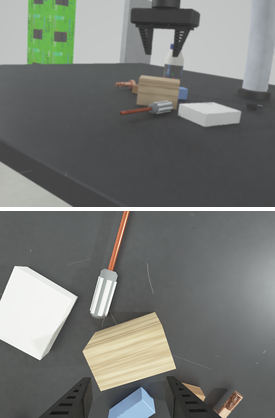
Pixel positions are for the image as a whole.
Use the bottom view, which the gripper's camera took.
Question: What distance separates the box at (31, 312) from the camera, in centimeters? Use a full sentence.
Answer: The distance from the camera to the box at (31, 312) is 18.0 centimeters.

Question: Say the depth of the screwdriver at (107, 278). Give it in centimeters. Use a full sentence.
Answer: From the lens, the screwdriver at (107, 278) is about 17.5 centimeters away.

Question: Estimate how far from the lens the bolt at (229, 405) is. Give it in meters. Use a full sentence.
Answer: Relative to the camera, the bolt at (229, 405) sits at a depth of 0.222 meters.

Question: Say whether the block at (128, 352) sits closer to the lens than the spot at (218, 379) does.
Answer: yes

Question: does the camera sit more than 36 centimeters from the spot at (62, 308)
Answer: no

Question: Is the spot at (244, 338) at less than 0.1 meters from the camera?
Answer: no

